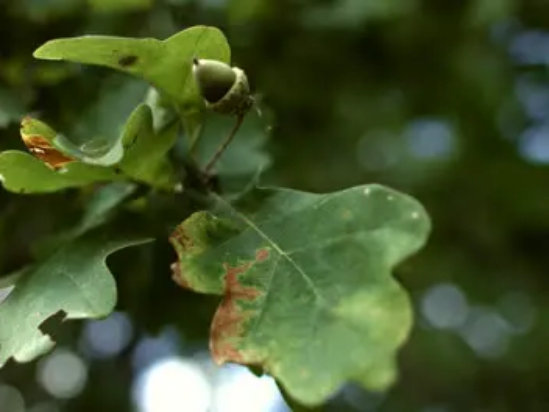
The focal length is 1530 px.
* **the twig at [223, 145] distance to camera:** 46 cm
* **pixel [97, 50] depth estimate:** 42 cm
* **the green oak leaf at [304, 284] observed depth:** 40 cm
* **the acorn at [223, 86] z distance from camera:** 43 cm
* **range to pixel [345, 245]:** 40 cm
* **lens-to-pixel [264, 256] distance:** 42 cm
